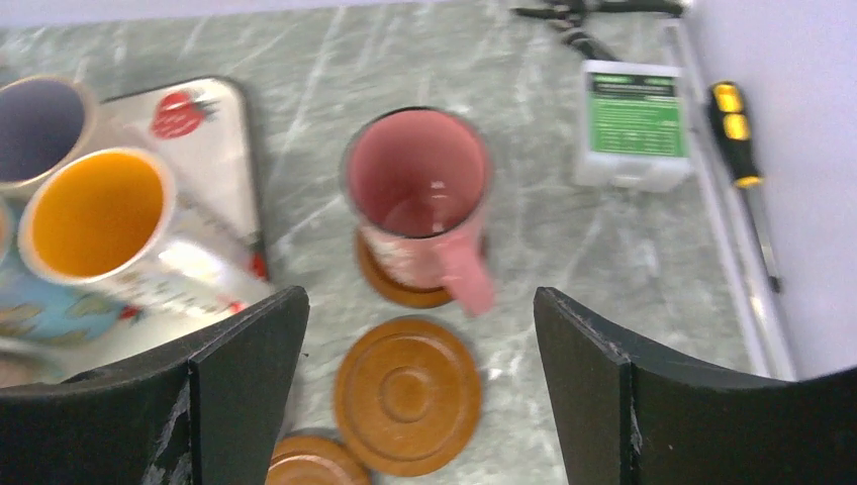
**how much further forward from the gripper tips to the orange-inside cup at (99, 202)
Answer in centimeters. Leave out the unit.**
11.9

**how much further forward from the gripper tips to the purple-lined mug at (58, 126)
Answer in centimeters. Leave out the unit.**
17.6

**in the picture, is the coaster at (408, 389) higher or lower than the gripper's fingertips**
lower

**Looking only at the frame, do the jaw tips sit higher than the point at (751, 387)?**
yes

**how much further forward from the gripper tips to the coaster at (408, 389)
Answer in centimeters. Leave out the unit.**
4.4

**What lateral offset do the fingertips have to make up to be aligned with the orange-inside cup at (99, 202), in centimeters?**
left: 21.5

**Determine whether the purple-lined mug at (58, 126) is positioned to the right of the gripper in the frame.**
no

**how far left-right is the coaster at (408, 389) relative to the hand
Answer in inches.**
left: 0.6

